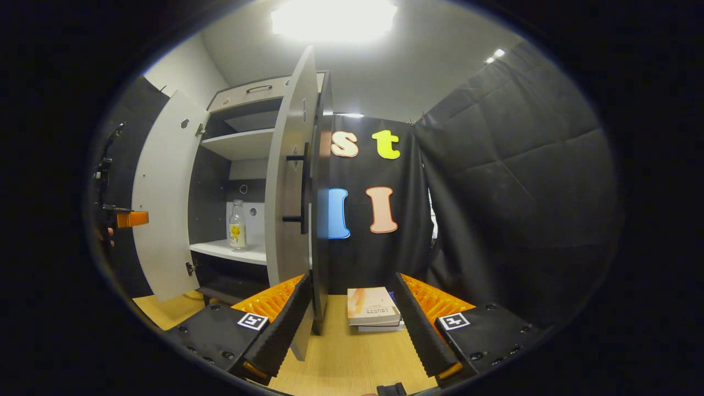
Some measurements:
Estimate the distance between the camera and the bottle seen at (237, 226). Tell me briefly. Depth: 0.500 metres.
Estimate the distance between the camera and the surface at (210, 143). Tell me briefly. Depth: 0.503 metres.
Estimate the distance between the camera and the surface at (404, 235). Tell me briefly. Depth: 1.031 metres.
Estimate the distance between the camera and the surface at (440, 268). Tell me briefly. Depth: 0.894 metres.
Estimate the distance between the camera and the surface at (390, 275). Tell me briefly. Depth: 0.970 metres.
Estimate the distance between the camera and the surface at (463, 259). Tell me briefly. Depth: 0.700 metres.
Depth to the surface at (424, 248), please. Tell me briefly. 1.016 metres from the camera.
